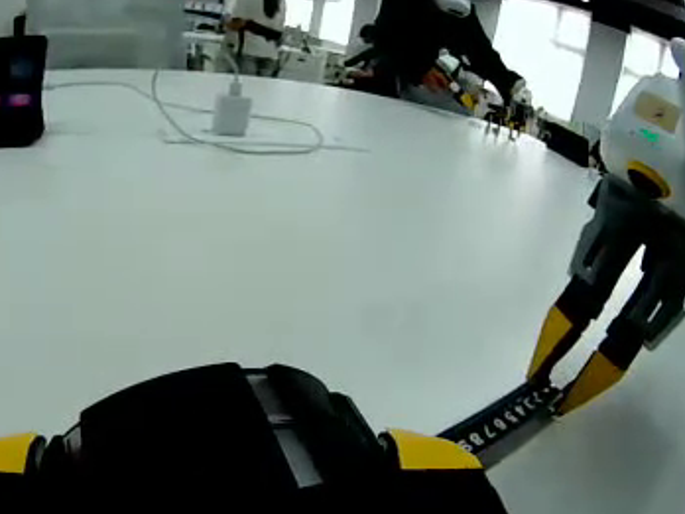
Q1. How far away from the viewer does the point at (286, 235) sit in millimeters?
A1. 326 millimeters

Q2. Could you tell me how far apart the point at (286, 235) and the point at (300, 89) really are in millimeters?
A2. 801 millimeters

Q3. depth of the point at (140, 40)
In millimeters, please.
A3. 919 millimeters

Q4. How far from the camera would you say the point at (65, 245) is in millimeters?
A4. 231 millimeters

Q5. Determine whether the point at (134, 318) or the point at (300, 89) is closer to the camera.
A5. The point at (134, 318)

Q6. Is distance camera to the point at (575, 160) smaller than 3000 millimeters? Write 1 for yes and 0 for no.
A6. 1

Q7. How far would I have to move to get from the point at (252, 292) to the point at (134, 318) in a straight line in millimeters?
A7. 75 millimeters

